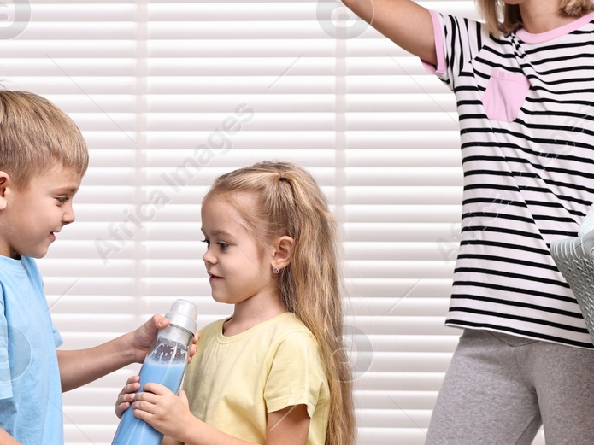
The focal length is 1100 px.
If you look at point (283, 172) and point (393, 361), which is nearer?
point (283, 172)

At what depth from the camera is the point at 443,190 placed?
2833 millimetres

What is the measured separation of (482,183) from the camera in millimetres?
1566

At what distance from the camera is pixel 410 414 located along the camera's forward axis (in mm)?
2798

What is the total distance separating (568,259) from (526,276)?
0.64 feet

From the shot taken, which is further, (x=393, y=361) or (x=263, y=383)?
(x=393, y=361)

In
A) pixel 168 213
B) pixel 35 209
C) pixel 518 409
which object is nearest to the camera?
pixel 35 209

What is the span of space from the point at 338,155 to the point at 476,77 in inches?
47.9

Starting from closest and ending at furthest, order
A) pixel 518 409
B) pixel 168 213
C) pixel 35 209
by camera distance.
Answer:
pixel 35 209, pixel 518 409, pixel 168 213

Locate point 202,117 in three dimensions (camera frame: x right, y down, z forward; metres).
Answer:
(-0.24, -0.27, 2.81)

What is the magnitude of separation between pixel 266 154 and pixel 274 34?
0.31 meters

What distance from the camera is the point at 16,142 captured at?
1.29 m

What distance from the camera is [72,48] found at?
9.14 ft

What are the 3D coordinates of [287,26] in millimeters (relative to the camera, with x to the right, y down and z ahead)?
(-25, -504, 2811)

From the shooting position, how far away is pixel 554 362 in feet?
4.88

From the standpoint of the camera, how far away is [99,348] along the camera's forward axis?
1.51m

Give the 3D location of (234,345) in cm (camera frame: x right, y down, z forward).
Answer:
(-9, 17, 151)

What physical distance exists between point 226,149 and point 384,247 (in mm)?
467

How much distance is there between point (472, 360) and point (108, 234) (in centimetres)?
143

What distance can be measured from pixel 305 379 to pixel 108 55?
1.58m

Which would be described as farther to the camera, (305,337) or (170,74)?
(170,74)

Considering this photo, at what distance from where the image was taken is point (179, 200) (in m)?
2.80

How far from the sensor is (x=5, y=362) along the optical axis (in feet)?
3.99
